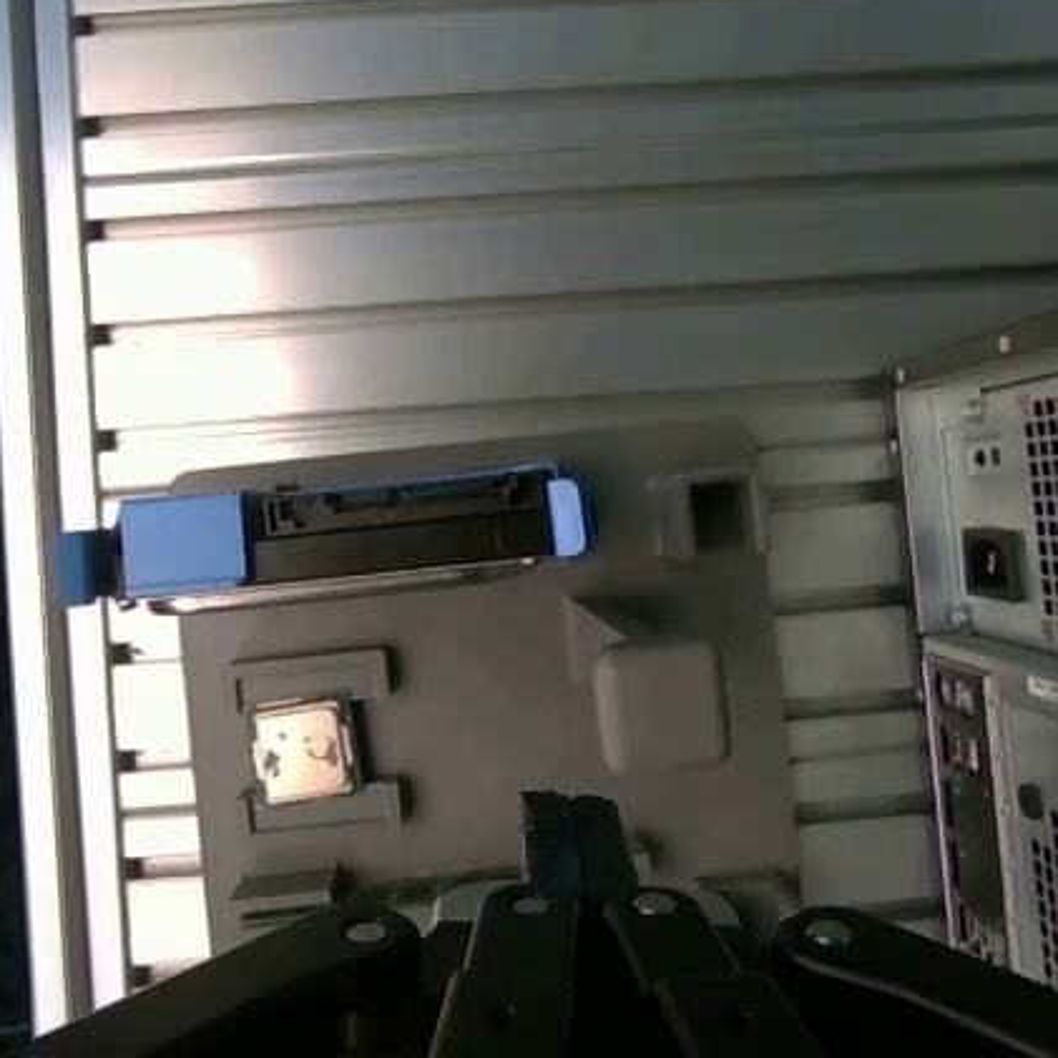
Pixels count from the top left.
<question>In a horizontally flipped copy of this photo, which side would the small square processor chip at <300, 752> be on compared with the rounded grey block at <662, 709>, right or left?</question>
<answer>Right</answer>
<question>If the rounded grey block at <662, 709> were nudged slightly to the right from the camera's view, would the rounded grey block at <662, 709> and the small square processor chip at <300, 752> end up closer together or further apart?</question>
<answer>Further apart</answer>
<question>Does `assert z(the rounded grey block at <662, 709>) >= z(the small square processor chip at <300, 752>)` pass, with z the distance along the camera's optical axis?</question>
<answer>No</answer>
